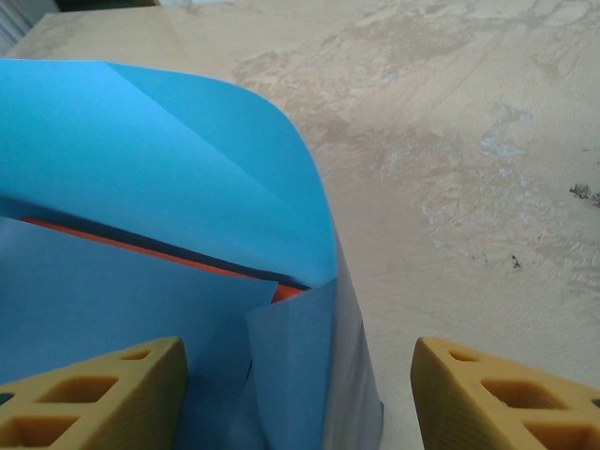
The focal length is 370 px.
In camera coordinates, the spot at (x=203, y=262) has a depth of 4.4 in.
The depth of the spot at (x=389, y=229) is 10.6 in.
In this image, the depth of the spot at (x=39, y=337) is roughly 4.3 in.
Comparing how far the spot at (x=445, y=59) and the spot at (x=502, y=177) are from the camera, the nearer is the spot at (x=502, y=177).
